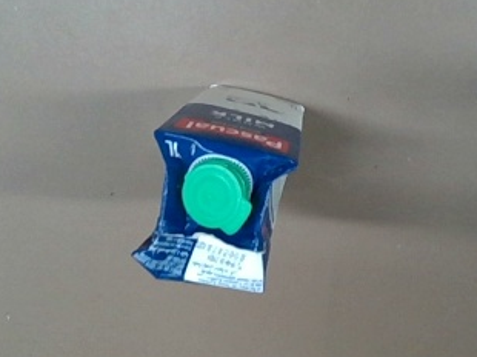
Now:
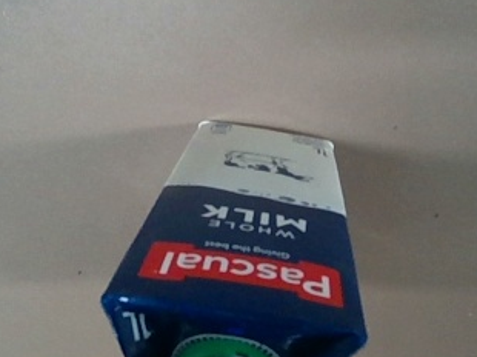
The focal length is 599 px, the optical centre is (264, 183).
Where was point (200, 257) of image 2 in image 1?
[209, 125]
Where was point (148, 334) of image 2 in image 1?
[177, 155]
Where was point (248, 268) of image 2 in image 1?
[235, 132]
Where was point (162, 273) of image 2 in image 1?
[187, 127]
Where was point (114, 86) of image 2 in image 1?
[152, 56]
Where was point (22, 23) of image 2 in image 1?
[92, 6]
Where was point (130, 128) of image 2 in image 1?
[160, 87]
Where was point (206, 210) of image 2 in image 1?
[213, 112]
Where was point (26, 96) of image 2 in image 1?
[89, 58]
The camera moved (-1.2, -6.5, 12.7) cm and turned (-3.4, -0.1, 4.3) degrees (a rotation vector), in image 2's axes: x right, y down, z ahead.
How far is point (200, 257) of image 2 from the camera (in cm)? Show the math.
In image 1: (209, 125)
Lens distortion: small
Without the rotation = (209, 125) rotated by (3.4, 0.1, -4.3) degrees = (204, 93)
Shift in y = 93 - 257 = -164 px
Pixels from centre = 93 - 183 = -90 px
Depth = (focal length * move down - pixels from centre * move ahead) / shift = (599 * (-6.5) - (-90) * 12.7) / (-164) = (-3893.5 - (-1143)) / (-164) = -2750.5 / (-164) = 16.8 cm
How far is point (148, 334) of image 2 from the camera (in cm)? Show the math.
In image 1: (177, 155)
Lens distortion: small
Without the rotation = (177, 155) rotated by (3.4, 0.1, -4.3) degrees = (175, 126)
Shift in y = 126 - 334 = -208 px
Pixels from centre = 126 - 183 = -57 px
Depth = (focal length * move down - pixels from centre * move ahead) / shift = (599 * (-6.5) - (-57) * 12.7) / (-208) = (-3893.5 - (-723.9)) / (-208) = -3169.6 / (-208) = 15.2 cm
